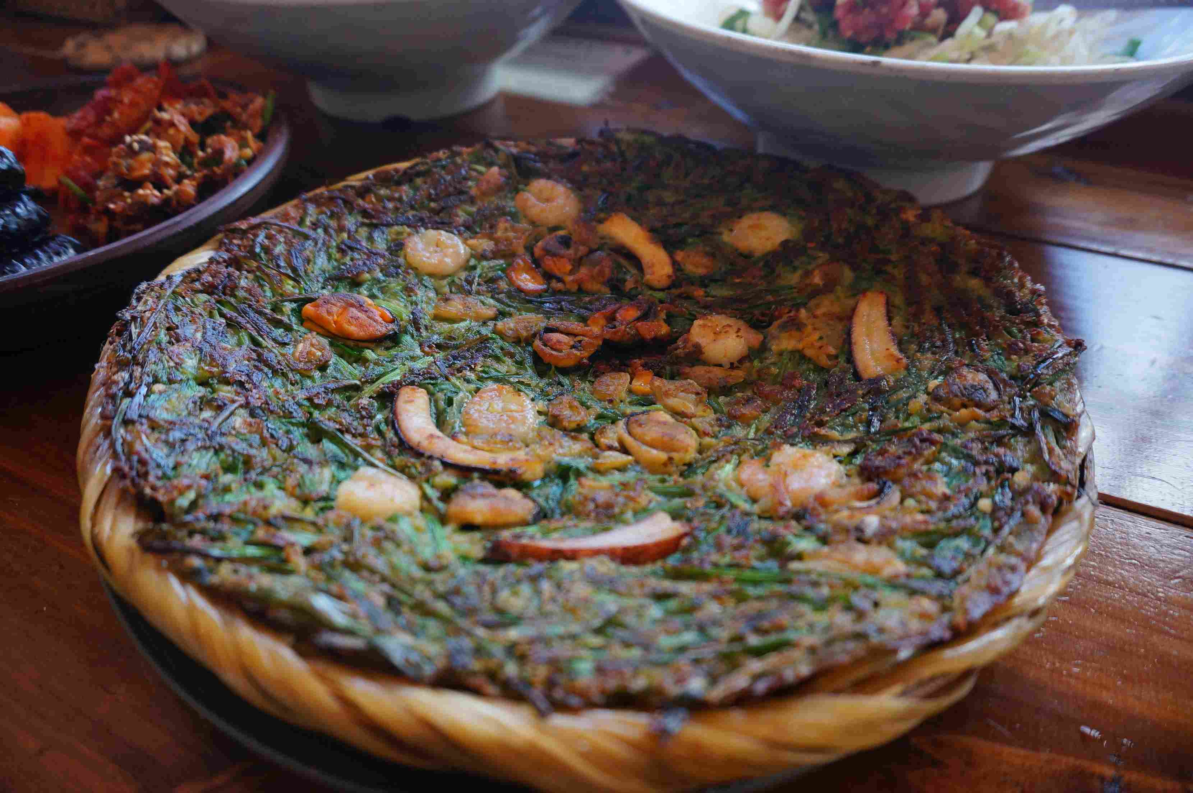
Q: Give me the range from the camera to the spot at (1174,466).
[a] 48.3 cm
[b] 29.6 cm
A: b
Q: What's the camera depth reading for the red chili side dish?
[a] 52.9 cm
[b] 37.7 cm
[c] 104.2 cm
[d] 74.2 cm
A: b
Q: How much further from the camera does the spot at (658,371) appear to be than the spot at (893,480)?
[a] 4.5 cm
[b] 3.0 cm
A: a
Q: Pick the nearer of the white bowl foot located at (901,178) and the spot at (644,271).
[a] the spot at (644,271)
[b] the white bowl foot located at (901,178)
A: a
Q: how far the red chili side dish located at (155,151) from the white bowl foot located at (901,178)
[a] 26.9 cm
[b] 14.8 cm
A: a
